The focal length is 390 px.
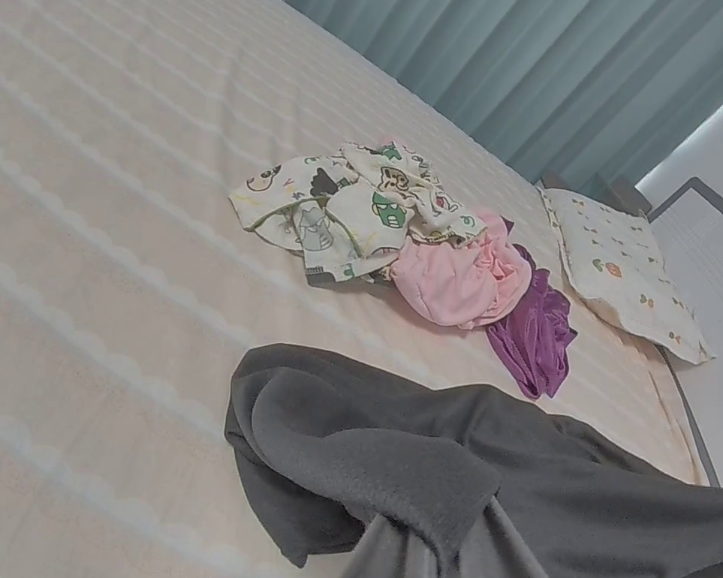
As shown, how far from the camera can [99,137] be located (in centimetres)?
35.9

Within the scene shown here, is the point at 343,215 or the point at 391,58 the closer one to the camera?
the point at 343,215

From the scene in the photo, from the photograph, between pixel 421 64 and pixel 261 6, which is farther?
pixel 421 64

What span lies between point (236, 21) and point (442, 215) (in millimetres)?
709

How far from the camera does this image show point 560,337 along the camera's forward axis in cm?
50.1

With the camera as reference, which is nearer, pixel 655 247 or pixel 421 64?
pixel 655 247

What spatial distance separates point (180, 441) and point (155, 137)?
32.9cm

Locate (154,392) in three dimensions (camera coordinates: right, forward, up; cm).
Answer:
(-14.1, 25.0, -6.8)

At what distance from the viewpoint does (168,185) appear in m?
0.374

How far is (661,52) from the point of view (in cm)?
110.3

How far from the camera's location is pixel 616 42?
115.2 cm

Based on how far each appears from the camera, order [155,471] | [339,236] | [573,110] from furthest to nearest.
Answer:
[573,110] > [339,236] > [155,471]

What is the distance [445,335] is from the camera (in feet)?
1.499

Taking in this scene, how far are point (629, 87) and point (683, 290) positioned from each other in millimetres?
919

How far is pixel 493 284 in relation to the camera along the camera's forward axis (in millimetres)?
466

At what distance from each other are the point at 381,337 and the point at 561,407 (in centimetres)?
29.0

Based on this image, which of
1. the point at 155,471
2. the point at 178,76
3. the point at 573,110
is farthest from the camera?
the point at 573,110

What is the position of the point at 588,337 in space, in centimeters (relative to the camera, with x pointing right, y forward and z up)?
(44.1, 68.0, -9.8)

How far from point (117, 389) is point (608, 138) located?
1802mm

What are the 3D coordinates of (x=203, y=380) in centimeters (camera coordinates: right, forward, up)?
(-11.5, 27.4, -6.5)

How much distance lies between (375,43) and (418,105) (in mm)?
550

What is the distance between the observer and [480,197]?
85.4 cm

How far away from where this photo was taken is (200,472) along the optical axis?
0.233 metres
